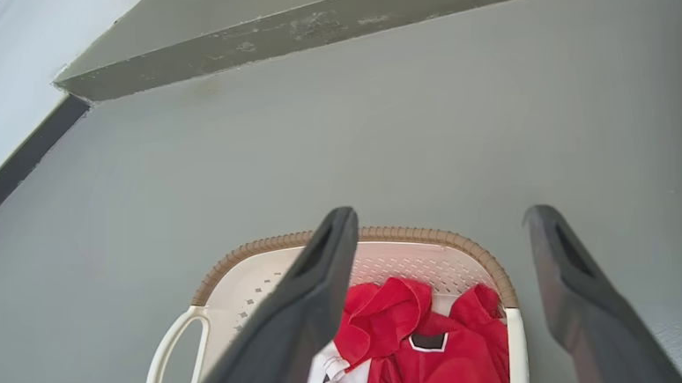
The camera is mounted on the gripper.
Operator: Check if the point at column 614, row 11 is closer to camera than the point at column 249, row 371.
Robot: No.
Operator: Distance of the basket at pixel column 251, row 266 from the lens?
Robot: 402 millimeters.
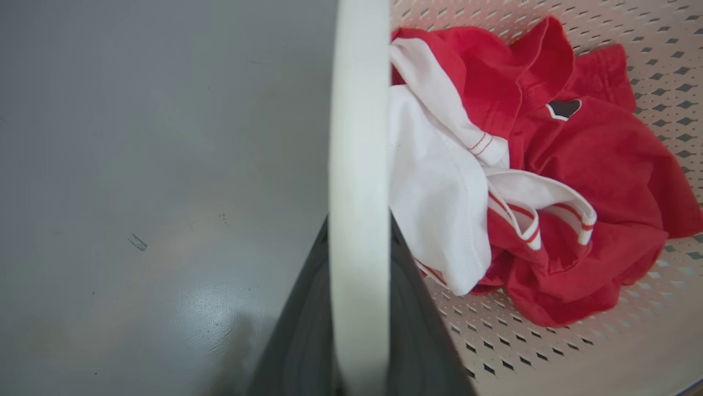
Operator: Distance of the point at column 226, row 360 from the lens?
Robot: 210 millimeters.
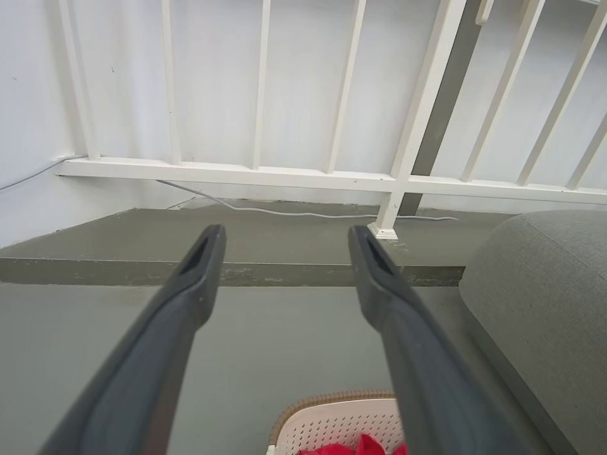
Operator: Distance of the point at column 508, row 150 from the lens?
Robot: 1072 millimeters.
